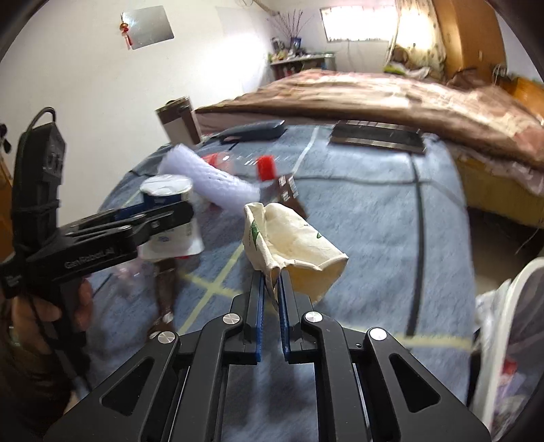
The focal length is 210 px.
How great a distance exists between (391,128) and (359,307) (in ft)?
1.03

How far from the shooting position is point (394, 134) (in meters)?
0.28

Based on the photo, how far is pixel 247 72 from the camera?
1.79m

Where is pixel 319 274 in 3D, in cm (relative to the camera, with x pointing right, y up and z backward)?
(3.1, -2.9, -11.9)

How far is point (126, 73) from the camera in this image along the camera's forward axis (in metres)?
0.87

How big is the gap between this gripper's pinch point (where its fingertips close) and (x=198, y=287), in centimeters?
7.9

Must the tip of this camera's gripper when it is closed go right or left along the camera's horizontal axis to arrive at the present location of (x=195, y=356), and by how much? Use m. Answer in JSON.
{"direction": "left", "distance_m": 0.024}

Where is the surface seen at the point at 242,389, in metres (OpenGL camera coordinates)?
(-0.015, -0.104, -0.102)

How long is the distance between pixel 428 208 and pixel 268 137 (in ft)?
0.98

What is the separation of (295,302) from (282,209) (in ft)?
0.28

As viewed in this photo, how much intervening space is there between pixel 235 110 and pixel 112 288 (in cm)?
72.5

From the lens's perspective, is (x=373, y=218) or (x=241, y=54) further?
(x=241, y=54)

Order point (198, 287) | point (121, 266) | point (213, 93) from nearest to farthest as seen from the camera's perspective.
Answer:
point (198, 287) < point (121, 266) < point (213, 93)

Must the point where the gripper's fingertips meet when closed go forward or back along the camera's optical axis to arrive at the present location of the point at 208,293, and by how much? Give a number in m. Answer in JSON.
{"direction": "forward", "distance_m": 0.039}

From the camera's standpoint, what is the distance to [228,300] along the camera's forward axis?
6.23 inches

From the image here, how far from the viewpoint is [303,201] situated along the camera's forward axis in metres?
0.22

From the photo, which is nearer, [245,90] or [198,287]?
[198,287]

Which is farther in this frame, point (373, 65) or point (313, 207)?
point (373, 65)

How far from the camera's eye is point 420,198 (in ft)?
0.55

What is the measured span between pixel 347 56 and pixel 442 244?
2.86m

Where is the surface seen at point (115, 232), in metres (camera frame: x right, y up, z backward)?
(-0.083, -0.004, -0.094)

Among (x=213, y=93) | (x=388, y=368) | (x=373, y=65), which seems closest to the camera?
(x=388, y=368)

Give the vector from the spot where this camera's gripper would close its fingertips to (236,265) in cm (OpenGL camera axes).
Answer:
(-2.8, 0.1, -5.3)

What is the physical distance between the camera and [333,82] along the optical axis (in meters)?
1.05

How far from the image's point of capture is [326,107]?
58.9cm

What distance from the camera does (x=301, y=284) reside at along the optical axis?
4.79 inches

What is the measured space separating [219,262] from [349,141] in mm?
254
